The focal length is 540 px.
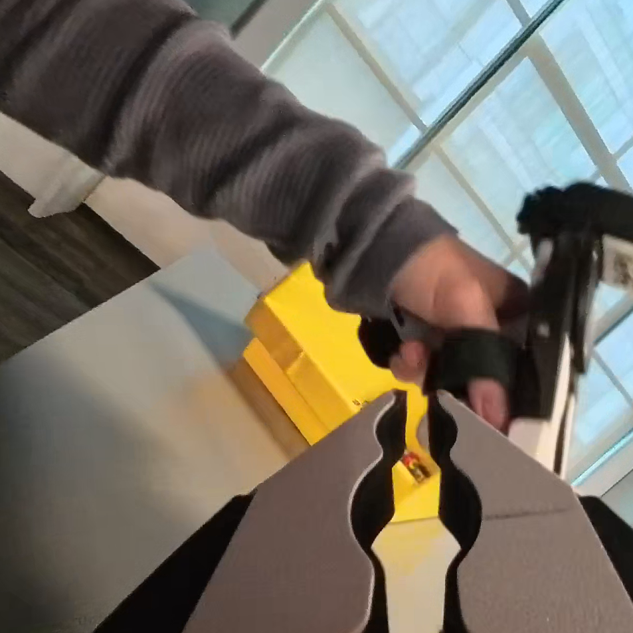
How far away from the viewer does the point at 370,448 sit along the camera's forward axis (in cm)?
10.5

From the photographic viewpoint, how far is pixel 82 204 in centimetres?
298.2

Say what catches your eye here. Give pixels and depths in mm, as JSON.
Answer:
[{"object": "grey sleeve", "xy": [92, 33], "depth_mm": 298}, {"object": "yellow box", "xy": [306, 351], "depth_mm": 420}]

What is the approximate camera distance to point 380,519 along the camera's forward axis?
0.097 meters

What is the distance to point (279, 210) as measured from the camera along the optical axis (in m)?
0.282

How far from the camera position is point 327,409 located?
0.398 m

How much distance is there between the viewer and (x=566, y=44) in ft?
9.224

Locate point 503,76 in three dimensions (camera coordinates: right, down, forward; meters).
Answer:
(0.967, -1.123, 2.837)

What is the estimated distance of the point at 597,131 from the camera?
288.6 centimetres

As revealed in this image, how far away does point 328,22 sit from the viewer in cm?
280.5

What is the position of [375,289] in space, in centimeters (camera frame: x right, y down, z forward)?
(3.2, -0.9, 26.5)
